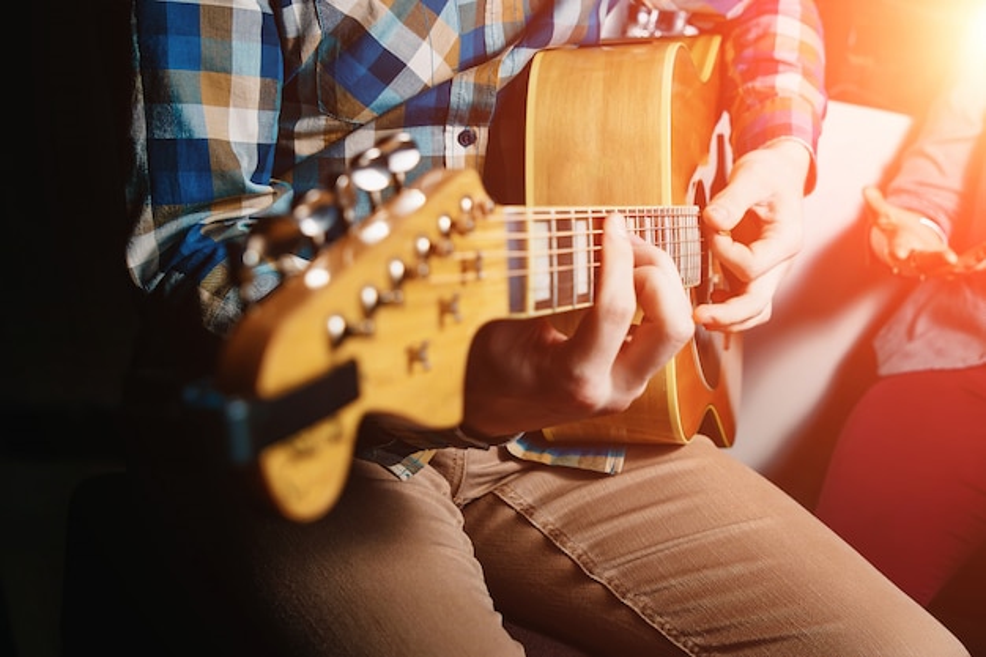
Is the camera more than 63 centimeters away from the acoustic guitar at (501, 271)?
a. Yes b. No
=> a
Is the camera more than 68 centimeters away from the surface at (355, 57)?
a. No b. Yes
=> b
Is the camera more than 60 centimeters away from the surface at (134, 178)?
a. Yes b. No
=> a
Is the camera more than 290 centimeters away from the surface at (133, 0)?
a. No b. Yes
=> a
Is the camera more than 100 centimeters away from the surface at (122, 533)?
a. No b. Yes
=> b
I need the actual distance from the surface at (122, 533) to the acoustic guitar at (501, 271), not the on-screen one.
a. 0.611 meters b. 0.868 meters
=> b
